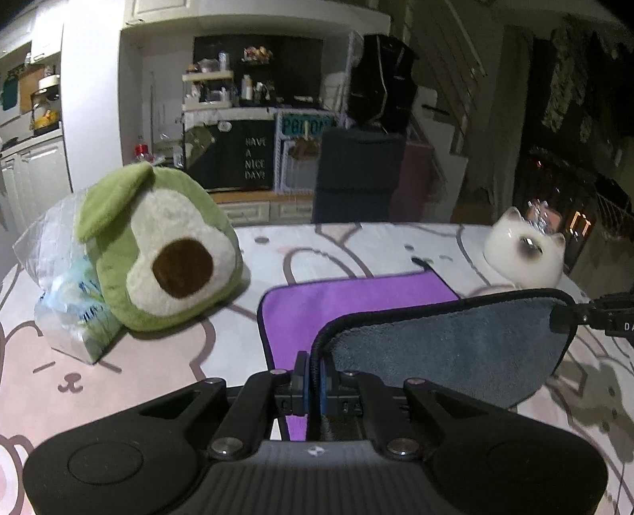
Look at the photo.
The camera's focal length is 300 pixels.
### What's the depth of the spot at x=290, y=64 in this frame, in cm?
~190.7 cm

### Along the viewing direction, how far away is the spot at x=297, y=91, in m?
~2.035 m

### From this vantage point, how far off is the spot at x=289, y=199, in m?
~2.080 m

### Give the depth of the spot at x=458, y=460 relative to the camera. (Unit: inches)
~1.8 in

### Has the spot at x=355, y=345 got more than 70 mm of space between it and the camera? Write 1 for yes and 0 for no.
1

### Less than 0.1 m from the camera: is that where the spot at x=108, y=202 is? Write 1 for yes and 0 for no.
0

